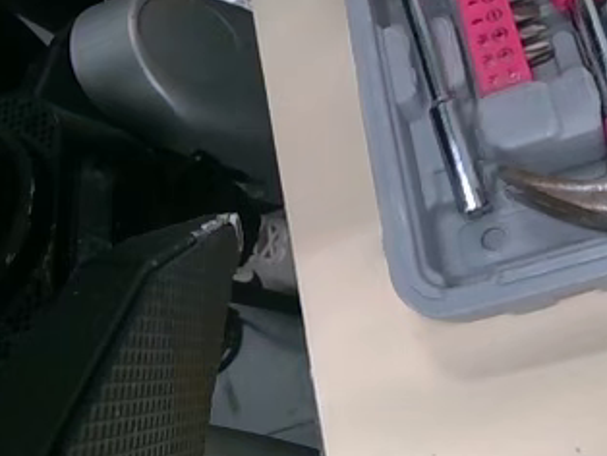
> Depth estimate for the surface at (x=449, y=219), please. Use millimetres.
215mm
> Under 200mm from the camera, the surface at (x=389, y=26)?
no
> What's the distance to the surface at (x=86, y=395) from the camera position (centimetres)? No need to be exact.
7cm
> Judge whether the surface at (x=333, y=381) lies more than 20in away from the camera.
no
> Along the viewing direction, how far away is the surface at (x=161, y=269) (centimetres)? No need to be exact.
8cm
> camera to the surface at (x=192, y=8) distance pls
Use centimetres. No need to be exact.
41cm
